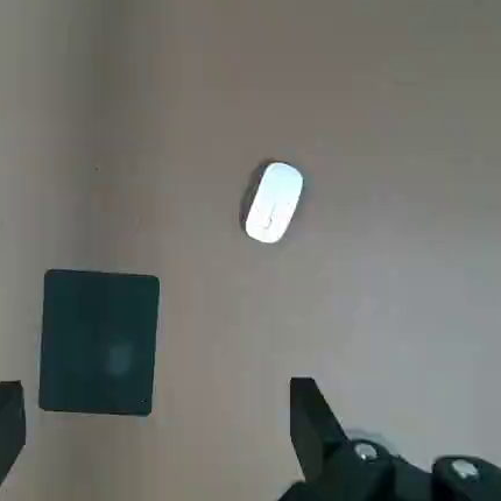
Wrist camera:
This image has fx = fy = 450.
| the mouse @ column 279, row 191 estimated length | 113mm |
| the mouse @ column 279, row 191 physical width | 63mm |
